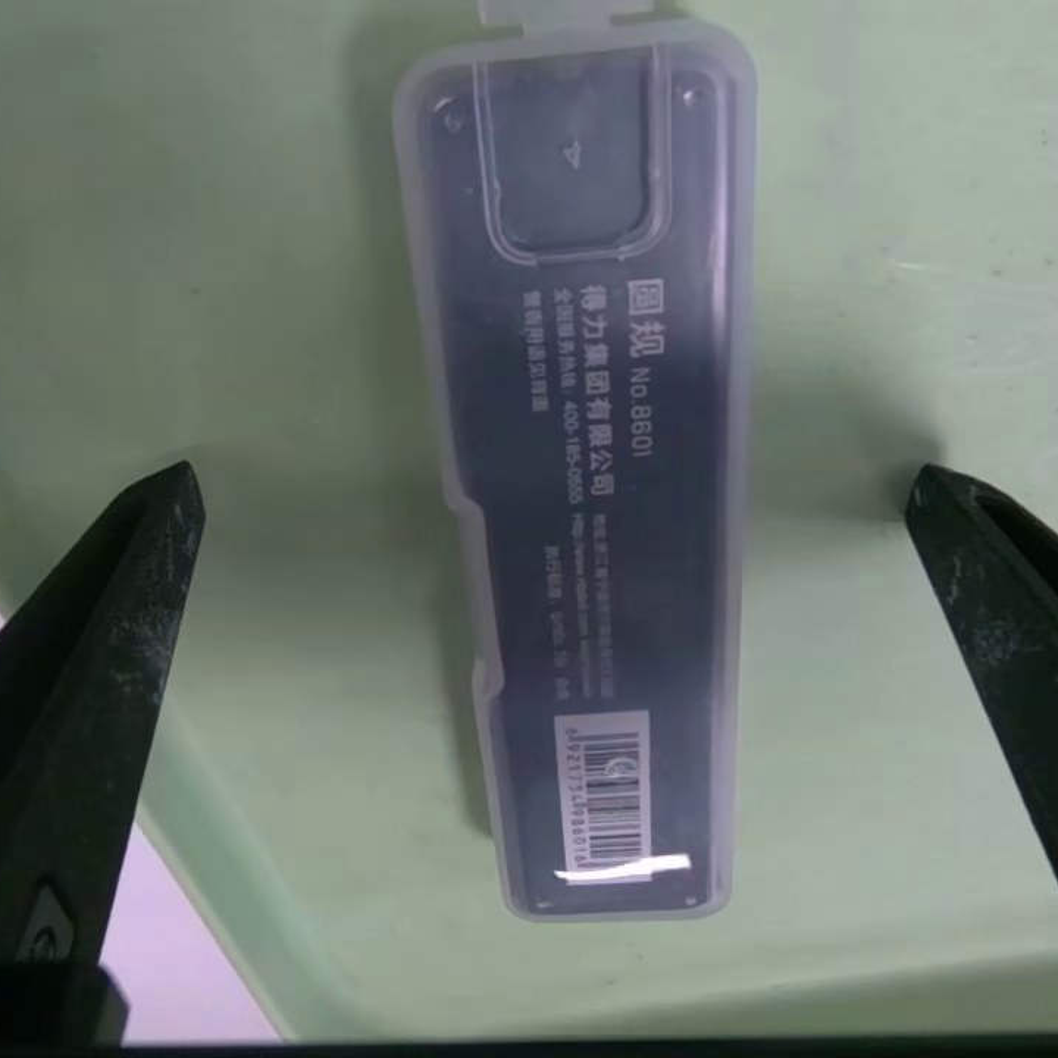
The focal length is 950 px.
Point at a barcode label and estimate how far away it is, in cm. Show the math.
Location: (604, 769)
Edge pixels: (560, 799), (648, 796)
Apparent size = √((648 − 560)² + (799 − 796)²) = 88 px
Physical size ≈ 1.3 cm
Depth = focal length × physical size ÷ apparent size = 950 × 1.3 ÷ 88 = 14.0 cm
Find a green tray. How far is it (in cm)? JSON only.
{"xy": [62, 193], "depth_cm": 11.4}
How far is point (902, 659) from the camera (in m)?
0.140
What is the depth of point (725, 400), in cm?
10.8
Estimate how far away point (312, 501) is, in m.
0.132
